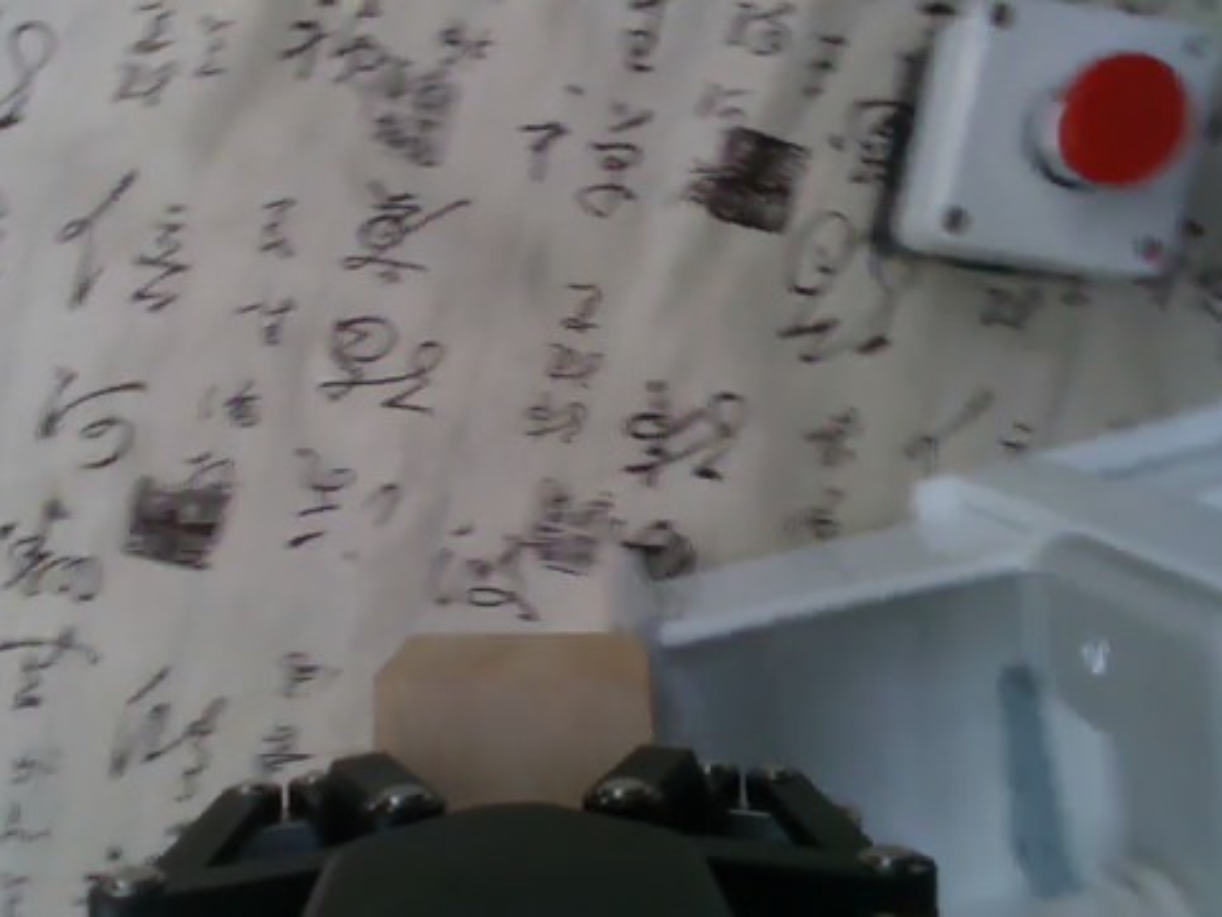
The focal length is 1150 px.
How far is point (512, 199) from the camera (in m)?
0.381
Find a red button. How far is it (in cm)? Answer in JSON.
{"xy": [1123, 123], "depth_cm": 31.7}
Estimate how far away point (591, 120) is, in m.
0.378
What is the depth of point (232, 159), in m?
0.381
